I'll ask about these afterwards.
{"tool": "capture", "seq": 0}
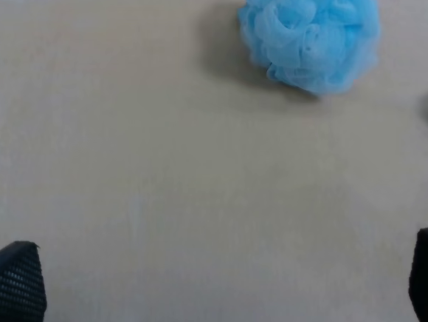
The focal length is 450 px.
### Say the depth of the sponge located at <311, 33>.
15.8in.

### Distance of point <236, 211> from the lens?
15.6in.

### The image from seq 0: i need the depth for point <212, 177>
16.3in.

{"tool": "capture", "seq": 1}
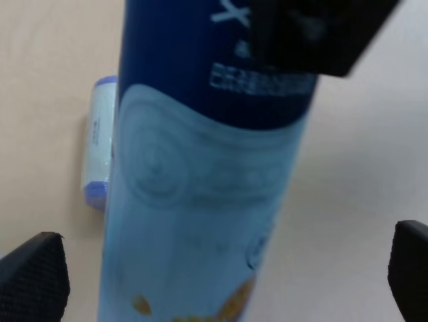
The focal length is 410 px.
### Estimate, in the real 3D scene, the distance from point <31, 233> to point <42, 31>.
9.3in.

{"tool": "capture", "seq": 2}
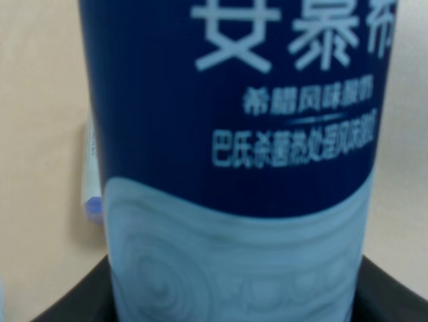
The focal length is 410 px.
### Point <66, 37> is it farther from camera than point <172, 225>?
Yes.

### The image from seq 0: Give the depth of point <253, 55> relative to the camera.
18.1in.

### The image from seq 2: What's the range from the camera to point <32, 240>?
14.4in.

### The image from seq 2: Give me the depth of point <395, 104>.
15.7in.

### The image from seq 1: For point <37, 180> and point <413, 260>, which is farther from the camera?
Point <37, 180>.

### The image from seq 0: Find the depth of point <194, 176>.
16.3in.

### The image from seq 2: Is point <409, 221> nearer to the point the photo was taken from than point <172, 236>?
No.

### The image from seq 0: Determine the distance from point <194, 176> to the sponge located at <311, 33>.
6.5in.

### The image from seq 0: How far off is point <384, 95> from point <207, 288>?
10.8in.

